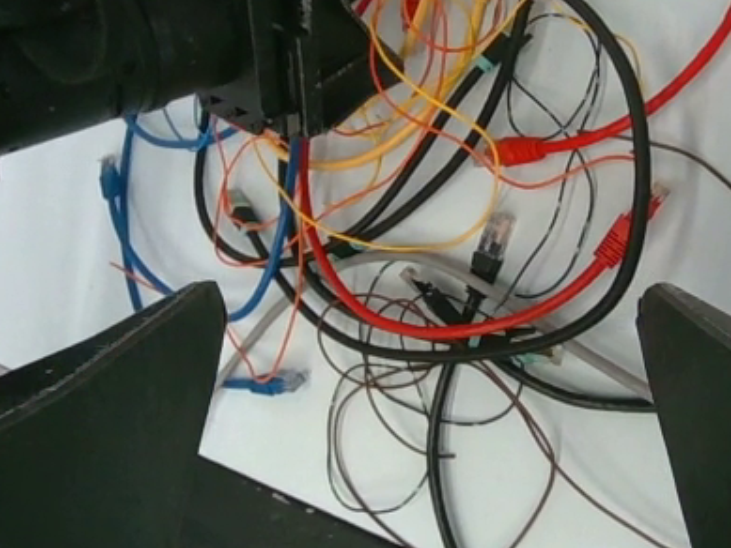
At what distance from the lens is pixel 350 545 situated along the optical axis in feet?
1.385

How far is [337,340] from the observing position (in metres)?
0.424

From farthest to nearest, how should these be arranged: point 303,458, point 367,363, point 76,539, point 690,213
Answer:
point 303,458
point 367,363
point 690,213
point 76,539

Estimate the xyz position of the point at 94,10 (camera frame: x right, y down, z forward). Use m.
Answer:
(-0.093, -0.091, 0.255)

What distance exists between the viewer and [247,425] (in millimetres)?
487

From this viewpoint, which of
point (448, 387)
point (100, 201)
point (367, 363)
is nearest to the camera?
point (448, 387)

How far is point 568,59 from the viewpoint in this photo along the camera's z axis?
34.6 centimetres

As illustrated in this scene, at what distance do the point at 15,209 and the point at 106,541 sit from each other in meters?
0.687

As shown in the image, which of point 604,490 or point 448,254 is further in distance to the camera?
point 448,254

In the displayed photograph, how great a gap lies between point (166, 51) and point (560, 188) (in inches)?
7.35

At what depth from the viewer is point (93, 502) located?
10.1 centimetres

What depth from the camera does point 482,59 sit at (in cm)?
36.8

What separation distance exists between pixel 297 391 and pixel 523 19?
0.832ft

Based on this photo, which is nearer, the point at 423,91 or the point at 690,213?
the point at 690,213

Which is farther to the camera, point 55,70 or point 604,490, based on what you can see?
point 604,490

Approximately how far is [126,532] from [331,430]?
33.3 centimetres

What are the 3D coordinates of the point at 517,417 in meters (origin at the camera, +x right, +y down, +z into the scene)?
(0.075, 0.070, 0.359)

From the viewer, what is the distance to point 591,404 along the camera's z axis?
0.327m

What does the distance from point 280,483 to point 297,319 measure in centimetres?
10.0

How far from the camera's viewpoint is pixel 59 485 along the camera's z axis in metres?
0.092

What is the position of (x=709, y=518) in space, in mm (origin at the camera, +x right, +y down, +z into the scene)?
(53, 38, 112)

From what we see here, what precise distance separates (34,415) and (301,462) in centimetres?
37.8

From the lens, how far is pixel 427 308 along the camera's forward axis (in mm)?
394
